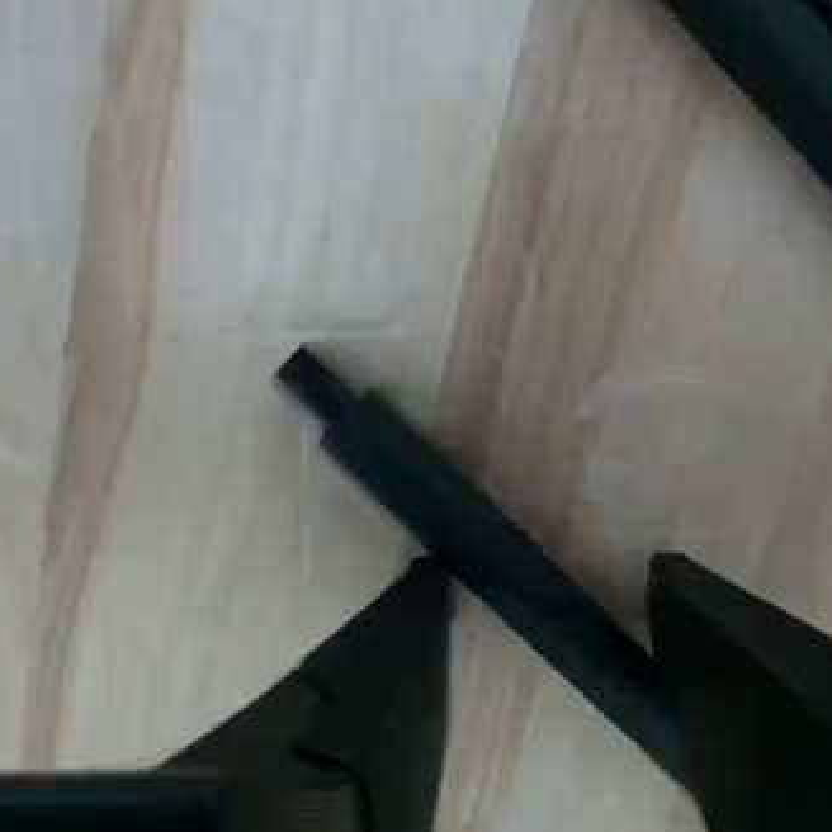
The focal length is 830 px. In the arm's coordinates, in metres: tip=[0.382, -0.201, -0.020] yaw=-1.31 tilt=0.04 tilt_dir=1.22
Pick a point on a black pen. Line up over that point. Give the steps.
Black pen: at (409, 485)
Where the gripper would land: (544, 586)
Gap right in the image ≈ -0.016 m
Gap up in the image ≈ 0.021 m
Image right, in the arm's axes = (cos(yaw), sin(yaw)) = (cos(-1.31), sin(-1.31)) = (0.258, -0.966)
Image up, in the arm's axes = (-sin(yaw), cos(yaw)) = (0.966, 0.258)
Move = gap right × image right + gap up × image up = -0.016 × (0.258, -0.966) + 0.021 × (0.966, 0.258) = (0.016, 0.021) m
Goal = tip + move = (0.382, -0.201) + (0.016, 0.021) = (0.398, -0.180) m
Length of the move = √(0.016² + 0.021²) = 0.026 m
Lined up before the move (within 0.02 m)? 0.026 ≥ 0.02, so no
